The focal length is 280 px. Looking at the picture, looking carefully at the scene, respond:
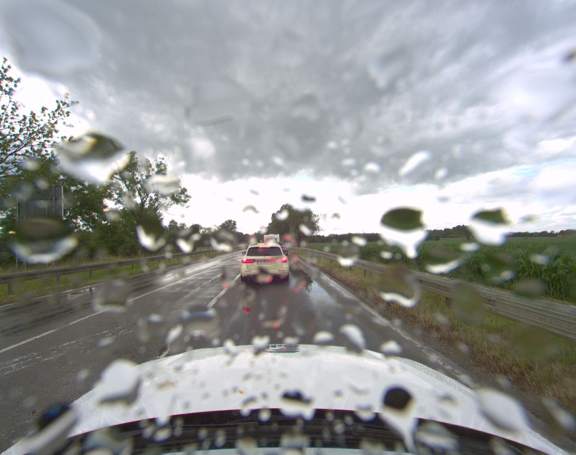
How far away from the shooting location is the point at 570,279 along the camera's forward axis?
10.5 m

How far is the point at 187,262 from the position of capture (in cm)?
2310

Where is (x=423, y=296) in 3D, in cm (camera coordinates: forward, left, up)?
(687, -325, -165)

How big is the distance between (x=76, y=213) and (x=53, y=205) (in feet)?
53.1

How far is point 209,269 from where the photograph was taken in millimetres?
15915

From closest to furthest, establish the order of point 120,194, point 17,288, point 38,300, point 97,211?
point 38,300
point 17,288
point 120,194
point 97,211

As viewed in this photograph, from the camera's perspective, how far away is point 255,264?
31.7ft

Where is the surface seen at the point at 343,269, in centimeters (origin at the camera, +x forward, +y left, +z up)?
(1311, -256, -194)

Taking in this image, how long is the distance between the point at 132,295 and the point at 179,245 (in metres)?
54.9

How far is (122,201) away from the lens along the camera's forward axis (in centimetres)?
2526

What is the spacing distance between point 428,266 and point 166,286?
17553 millimetres

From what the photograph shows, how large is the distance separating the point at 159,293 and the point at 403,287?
7.35 m

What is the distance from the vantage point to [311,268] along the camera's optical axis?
1520 centimetres

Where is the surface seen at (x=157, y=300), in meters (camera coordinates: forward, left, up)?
(7.16, 3.48, -1.92)

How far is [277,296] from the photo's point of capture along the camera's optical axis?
9518 millimetres

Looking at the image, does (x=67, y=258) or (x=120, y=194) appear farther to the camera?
(x=67, y=258)

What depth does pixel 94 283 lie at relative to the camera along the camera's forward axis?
11.2 m

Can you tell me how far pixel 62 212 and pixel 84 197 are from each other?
17.3 meters

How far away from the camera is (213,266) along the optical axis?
1778cm

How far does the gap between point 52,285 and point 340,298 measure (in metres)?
11.8

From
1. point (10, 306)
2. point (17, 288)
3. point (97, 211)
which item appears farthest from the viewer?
point (97, 211)

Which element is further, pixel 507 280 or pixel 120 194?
pixel 120 194

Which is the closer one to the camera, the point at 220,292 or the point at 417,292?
the point at 417,292
